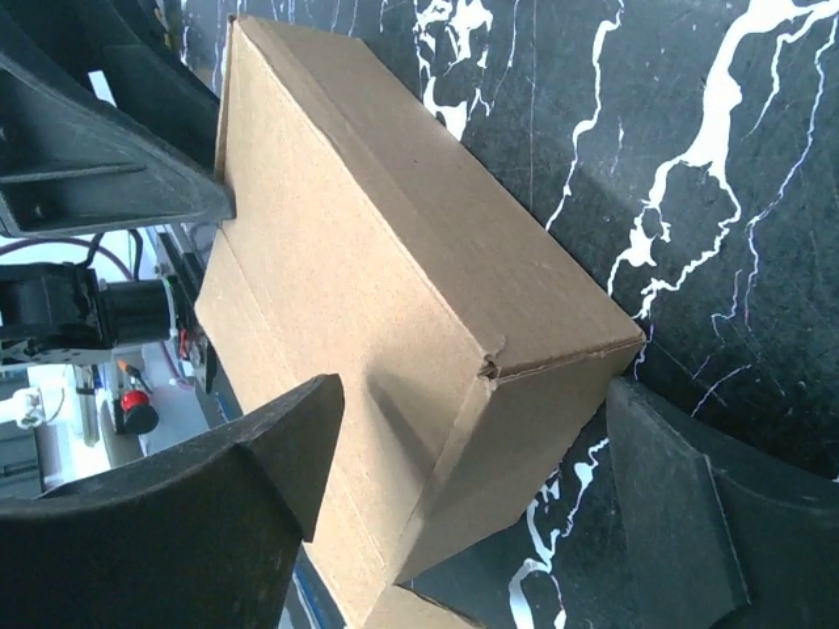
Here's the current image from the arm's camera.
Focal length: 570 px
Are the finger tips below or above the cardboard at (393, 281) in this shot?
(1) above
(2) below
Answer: 2
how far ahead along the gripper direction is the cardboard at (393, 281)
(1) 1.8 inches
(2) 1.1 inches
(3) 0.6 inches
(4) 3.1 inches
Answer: 3
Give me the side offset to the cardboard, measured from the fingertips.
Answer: left 0.7 inches
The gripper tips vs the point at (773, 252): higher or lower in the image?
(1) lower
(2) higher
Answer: 1
